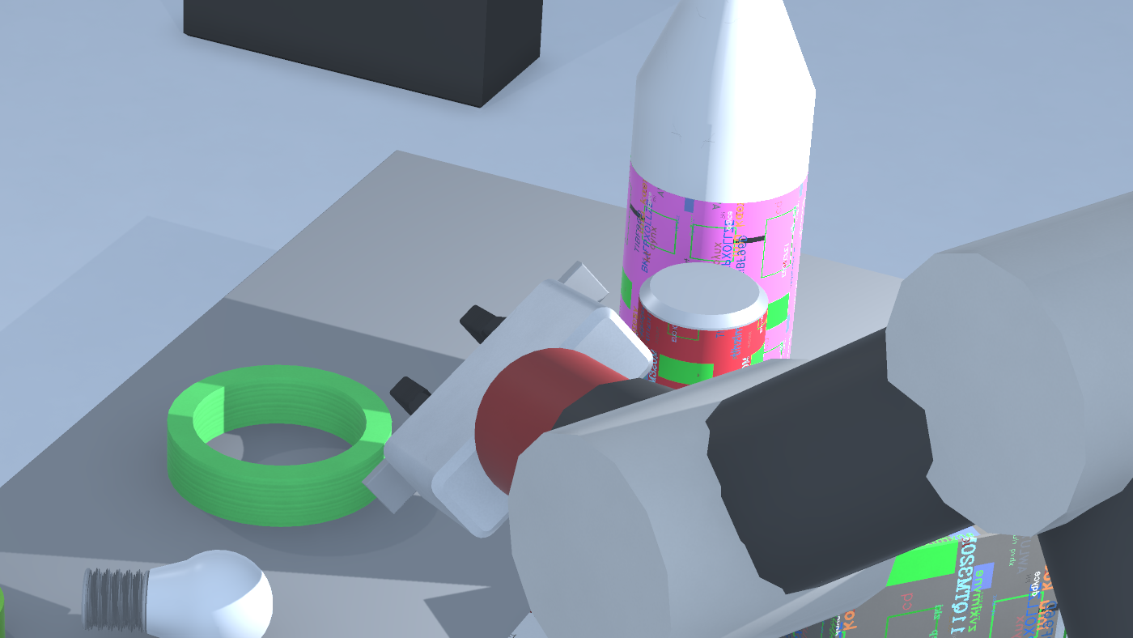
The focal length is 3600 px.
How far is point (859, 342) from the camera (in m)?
1.211
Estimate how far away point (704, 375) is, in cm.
145.8
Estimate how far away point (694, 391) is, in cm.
126.2
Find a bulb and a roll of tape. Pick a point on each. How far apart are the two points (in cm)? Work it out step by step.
Bulb: pixel (182, 598), depth ~ 143.2 cm
Roll of tape: pixel (269, 484), depth ~ 153.3 cm
Difference in the image plane ~ 4.8 cm
Depth difference = 153.3 - 143.2 = 10.1 cm
Straight-line distance = sqrt(difference in the image plane**2 + depth difference**2) = sqrt(4.8**2 + 10.1**2) = 11.2 cm
